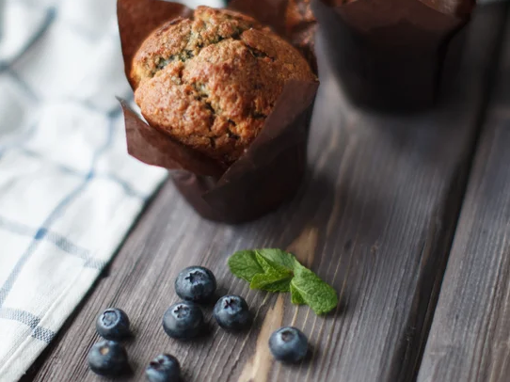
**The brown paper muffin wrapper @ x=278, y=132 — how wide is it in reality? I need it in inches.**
Roughly 3.0 in.

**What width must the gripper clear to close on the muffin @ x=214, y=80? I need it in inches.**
Roughly 2.6 in.

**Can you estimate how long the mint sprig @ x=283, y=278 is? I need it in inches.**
Roughly 1.7 in.

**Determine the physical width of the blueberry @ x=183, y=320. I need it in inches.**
Roughly 0.6 in.

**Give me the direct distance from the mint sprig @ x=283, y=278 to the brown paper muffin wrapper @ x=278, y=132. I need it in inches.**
Roughly 2.3 in.

